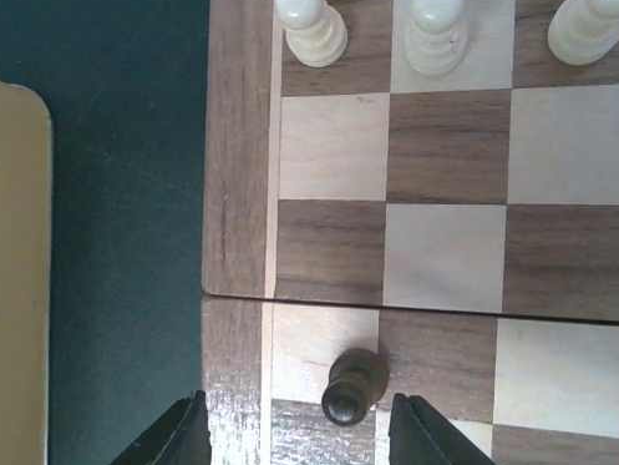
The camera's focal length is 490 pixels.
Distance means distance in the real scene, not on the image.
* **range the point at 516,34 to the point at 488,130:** 2.5 cm
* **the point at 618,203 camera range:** 12.2 cm
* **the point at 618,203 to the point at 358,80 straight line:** 7.2 cm
